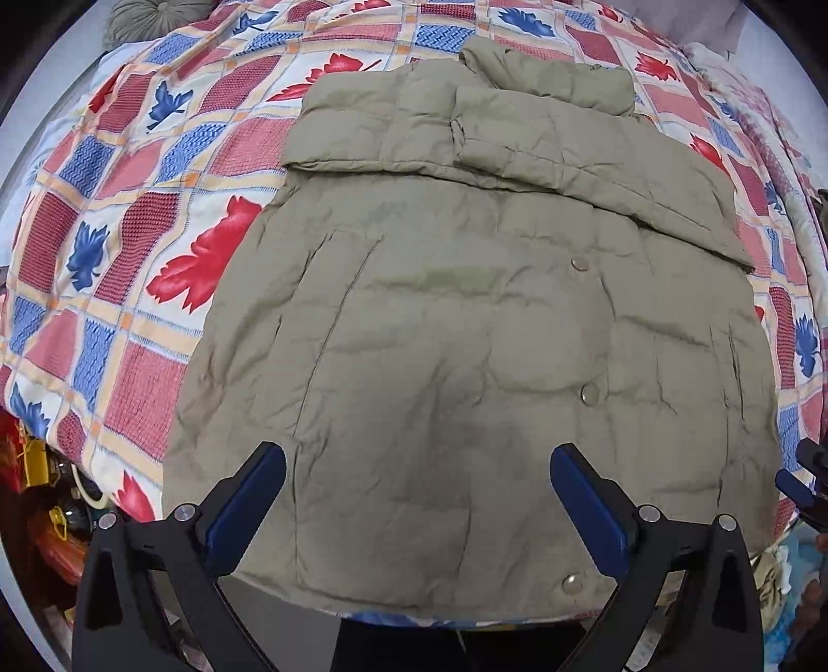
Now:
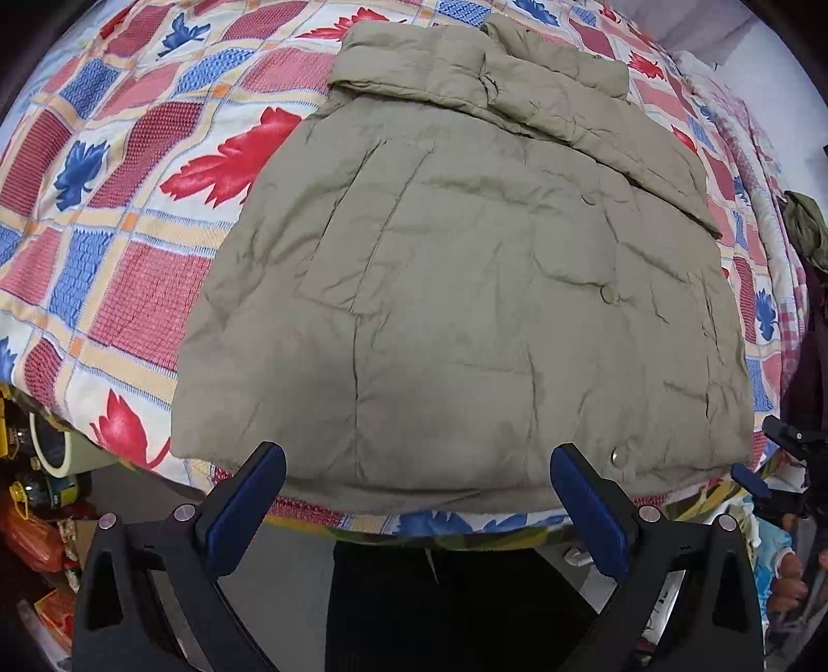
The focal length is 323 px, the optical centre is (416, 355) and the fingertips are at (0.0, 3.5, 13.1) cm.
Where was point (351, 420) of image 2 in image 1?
[292, 537]
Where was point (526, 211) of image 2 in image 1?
[488, 303]
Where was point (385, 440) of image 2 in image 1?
[319, 558]
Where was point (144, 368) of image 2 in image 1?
[147, 460]
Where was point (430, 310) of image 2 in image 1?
[363, 440]
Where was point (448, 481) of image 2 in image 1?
[374, 597]
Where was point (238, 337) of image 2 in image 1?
[204, 457]
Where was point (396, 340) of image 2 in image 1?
[331, 469]
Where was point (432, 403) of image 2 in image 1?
[361, 531]
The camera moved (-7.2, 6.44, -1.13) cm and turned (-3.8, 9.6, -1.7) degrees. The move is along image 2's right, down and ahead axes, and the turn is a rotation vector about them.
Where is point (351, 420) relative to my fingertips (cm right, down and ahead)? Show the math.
In image 1: (292, 537)
Lens distortion: too large to triangulate
Depth by eye: about 16.5 cm
Right of the camera = (x - centre x) * depth / focal length = (351 - 416) * 16.5 / 323 = -3.3 cm
Down from the camera = (y - centre y) * depth / focal length = (420 - 355) * 16.5 / 323 = 3.3 cm
Offset = (right, down, depth) - fingertips = (-3.3, 3.3, 16.5) - (0.0, 3.5, 13.1) = (-3.3, -0.2, 3.4) cm
Between the fingers? no
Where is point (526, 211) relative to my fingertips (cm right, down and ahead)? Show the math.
In image 1: (488, 303)
Lens distortion: too large to triangulate
Depth by eye: about 22.0 cm
Right of the camera: about 8.5 cm
Down from the camera: about -11.1 cm
Offset = (right, down, depth) - fingertips = (8.5, -11.1, 22.0) - (0.0, 3.5, 13.1) = (8.5, -14.6, 8.9) cm
Between the fingers? no
